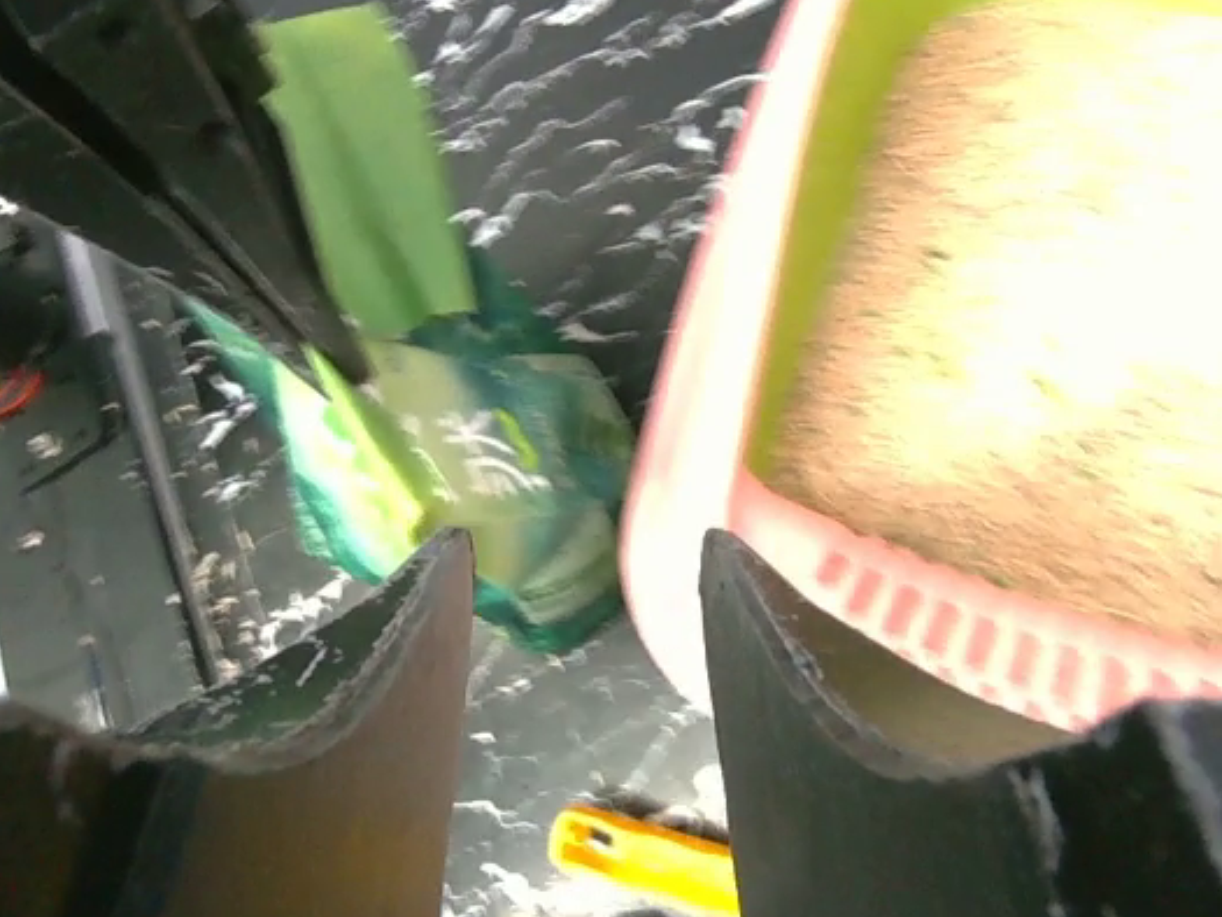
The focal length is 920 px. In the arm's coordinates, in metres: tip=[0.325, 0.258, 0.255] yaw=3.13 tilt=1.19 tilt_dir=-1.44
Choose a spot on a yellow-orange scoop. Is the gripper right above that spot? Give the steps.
Yellow-orange scoop: pixel (683, 869)
Spot straight below the gripper: (782, 642)
Offset right in the picture ≈ -0.042 m
Offset up in the picture ≈ -0.082 m
Picture right, in the arm's axes = (cos(yaw), sin(yaw)) = (cos(3.13), sin(3.13)) = (-1.000, 0.012)
Picture up, in the arm's axes = (-sin(yaw), cos(yaw)) = (-0.012, -1.000)
Move = offset right × picture right + offset up × picture up = -0.042 × (-1.000, 0.012) + (-0.082) × (-0.012, -1.000) = (0.043, 0.081) m
Target = tip + move = (0.325, 0.258) + (0.043, 0.081) = (0.368, 0.339) m
Distance to move = √(0.043² + 0.081²) = 0.092 m
Lined up (within 0.02 m)? 0.092 ≥ 0.02, so no
